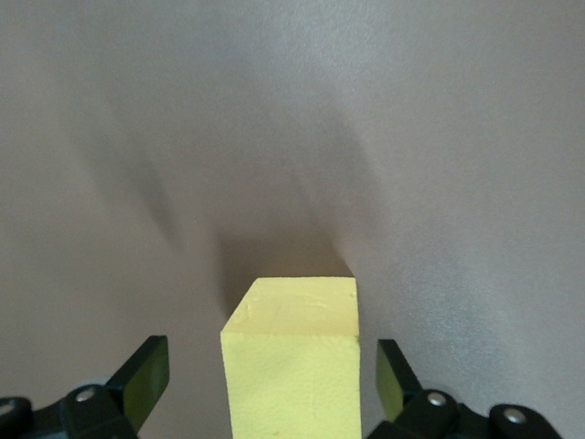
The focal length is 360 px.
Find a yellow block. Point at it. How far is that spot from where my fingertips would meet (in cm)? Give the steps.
Where the fingertips would meet: at (273, 357), depth: about 16.4 cm
Yellow block: at (291, 334), depth: about 15.0 cm
Ahead = object depth - fingertip depth = 15.0 - 16.4 = -1.4 cm
Right of the fingertips: about 0.9 cm
Down from the fingertips: about -1.5 cm
Distance = sqrt(ahead^2 + right^2 + down^2) = sqrt((-1.4)^2 + 0.9^2 + (-1.5)^2) = 2.2 cm
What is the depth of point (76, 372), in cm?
24.9
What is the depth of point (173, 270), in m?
0.221
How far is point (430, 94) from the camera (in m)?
0.180
